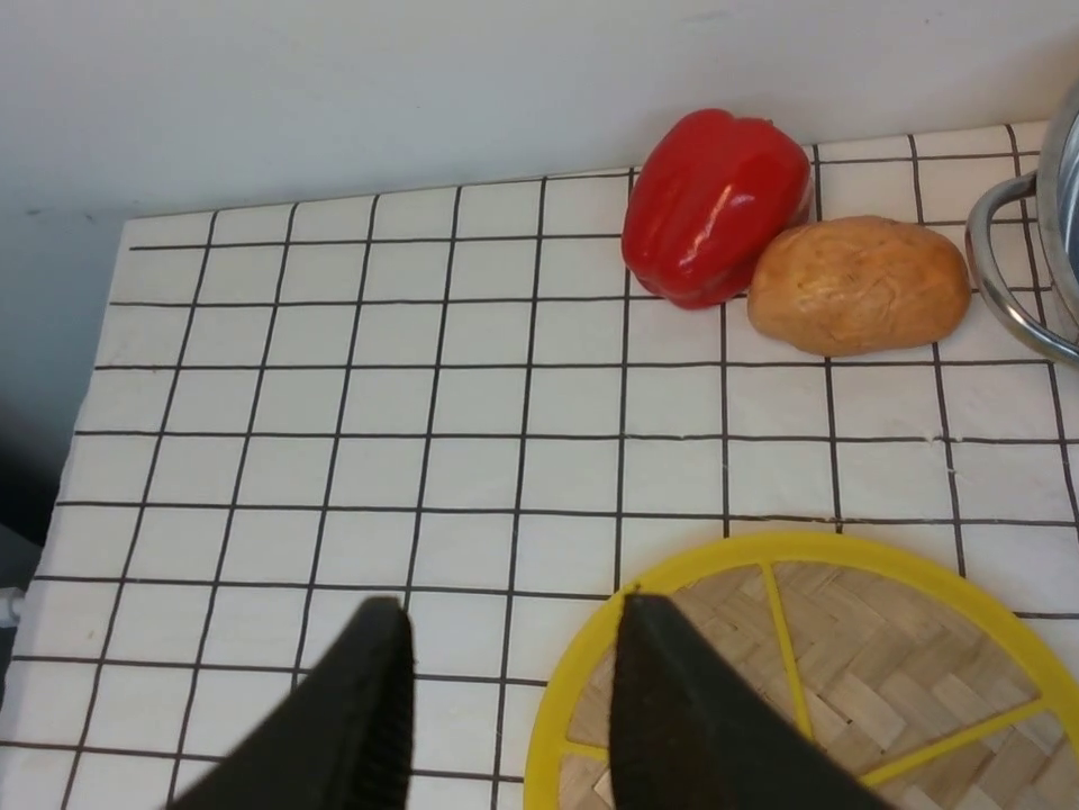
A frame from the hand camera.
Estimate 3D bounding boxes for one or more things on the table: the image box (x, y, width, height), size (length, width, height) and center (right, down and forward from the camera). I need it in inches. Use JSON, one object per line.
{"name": "red bell pepper", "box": [622, 109, 191, 199], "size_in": [3.2, 2.6, 2.9], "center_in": [3.1, -3.3, 19.4]}

